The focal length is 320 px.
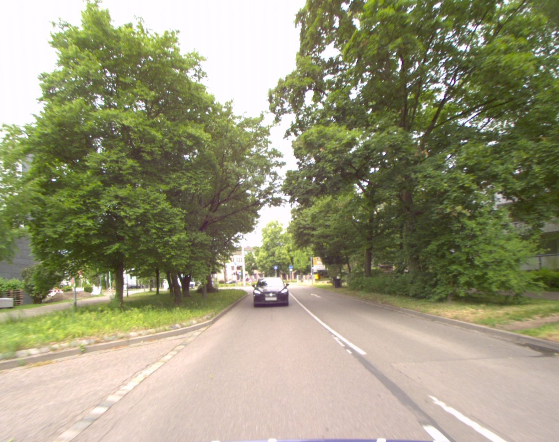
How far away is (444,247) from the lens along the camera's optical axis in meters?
11.6

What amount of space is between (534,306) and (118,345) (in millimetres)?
13331

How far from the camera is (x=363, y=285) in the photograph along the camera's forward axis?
2115cm

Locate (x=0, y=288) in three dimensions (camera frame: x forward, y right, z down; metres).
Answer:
(19.22, -17.30, 4.16)

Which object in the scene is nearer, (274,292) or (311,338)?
(311,338)

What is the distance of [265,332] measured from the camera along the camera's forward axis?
30.0 feet

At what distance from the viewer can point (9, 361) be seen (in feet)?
16.9

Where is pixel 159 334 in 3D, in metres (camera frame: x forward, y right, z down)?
(7.90, -3.12, 2.92)

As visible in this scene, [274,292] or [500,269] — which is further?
[274,292]

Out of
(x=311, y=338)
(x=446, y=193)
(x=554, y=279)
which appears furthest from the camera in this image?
(x=554, y=279)

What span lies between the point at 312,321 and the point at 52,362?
309 inches

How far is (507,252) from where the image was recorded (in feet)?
32.7

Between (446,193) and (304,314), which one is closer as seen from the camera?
(446,193)

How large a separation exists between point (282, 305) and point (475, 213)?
10390 mm

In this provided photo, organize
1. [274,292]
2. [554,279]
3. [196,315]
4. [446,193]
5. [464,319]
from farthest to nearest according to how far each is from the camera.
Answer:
1. [554,279]
2. [274,292]
3. [196,315]
4. [446,193]
5. [464,319]

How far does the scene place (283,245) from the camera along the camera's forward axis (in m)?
69.4

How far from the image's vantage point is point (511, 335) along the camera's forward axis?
7567mm

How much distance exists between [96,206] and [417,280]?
42.3 ft

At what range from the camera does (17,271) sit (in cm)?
2678

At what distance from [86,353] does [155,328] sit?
7.68 ft

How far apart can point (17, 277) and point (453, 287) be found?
3252 cm

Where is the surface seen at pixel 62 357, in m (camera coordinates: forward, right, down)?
(5.77, -4.19, 2.61)

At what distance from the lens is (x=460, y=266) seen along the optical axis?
440 inches
